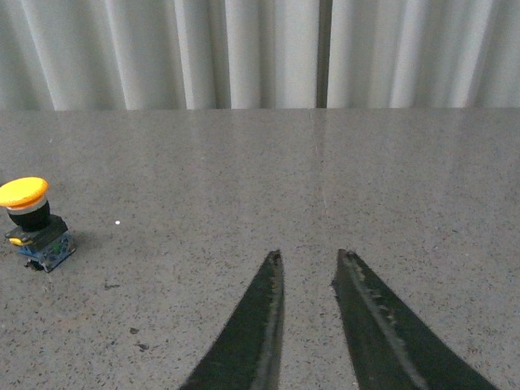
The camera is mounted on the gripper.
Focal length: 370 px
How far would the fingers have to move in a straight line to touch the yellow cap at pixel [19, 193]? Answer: roughly 0.283 m
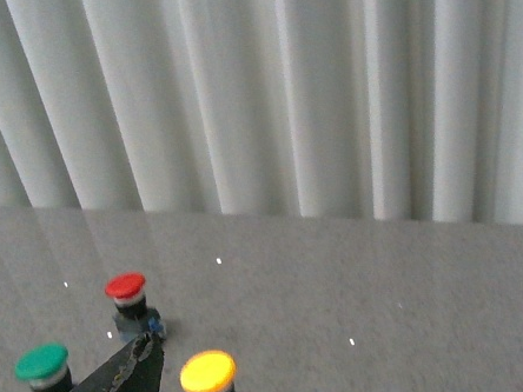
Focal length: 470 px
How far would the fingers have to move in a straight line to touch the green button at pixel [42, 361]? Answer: roughly 0.304 m
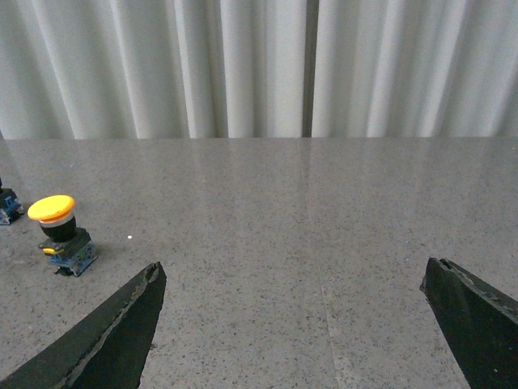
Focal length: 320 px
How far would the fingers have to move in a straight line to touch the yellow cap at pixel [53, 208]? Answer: roughly 0.280 m
